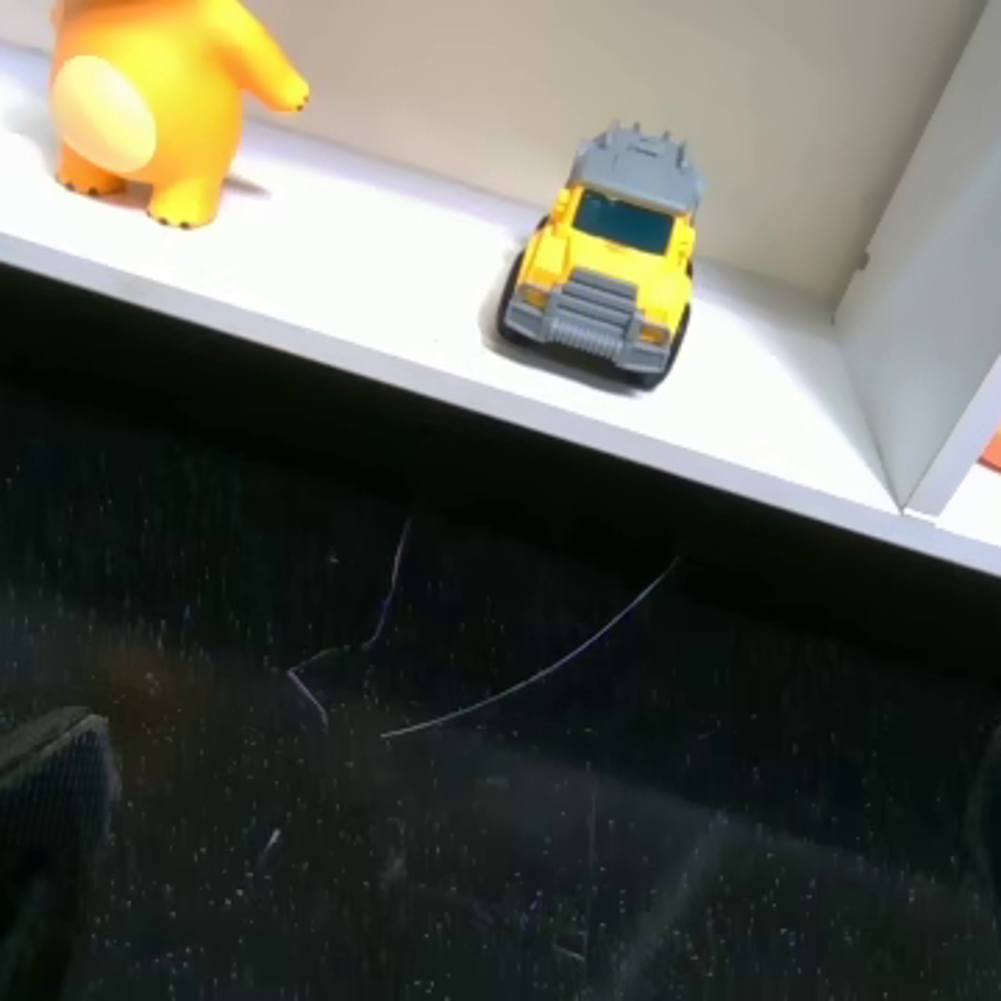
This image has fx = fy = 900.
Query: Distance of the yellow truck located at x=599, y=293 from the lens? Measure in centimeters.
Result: 29.2
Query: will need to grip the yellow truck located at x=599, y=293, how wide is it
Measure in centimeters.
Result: 5.2
